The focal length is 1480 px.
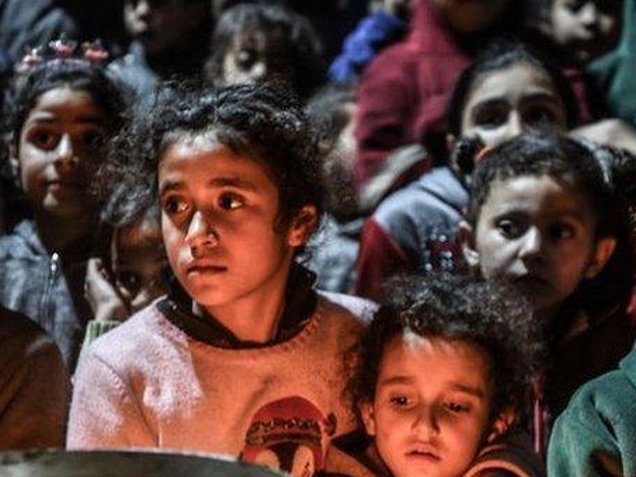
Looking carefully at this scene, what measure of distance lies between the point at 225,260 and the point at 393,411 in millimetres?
408

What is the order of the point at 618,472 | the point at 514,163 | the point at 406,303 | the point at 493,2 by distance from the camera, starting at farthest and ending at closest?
the point at 493,2 → the point at 514,163 → the point at 406,303 → the point at 618,472

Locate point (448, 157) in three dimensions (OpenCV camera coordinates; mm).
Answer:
(358, -221, 4069)

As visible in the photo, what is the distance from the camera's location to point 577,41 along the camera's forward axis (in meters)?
4.69

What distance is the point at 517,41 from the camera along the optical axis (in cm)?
405

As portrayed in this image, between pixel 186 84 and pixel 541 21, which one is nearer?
pixel 186 84

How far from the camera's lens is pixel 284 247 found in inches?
110

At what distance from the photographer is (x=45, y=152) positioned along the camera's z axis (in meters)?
3.59

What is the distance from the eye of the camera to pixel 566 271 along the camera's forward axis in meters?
3.13

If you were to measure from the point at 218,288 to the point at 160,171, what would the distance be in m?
0.26

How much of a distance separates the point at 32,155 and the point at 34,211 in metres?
0.14

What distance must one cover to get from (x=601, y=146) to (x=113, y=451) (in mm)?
2113

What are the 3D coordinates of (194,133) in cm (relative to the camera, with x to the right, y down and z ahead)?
(-23, -20, 275)

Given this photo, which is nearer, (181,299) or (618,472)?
(618,472)

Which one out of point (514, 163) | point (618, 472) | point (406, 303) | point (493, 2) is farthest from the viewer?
point (493, 2)

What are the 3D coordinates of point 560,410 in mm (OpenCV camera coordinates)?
(500, 355, 3056)

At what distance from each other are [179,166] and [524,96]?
1.31 metres

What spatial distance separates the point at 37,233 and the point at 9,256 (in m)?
0.09

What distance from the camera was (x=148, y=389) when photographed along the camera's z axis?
2657mm

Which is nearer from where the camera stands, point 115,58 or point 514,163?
point 514,163

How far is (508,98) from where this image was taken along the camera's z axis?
148 inches

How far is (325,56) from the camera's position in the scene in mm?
5355

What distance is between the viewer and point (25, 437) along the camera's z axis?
262 centimetres
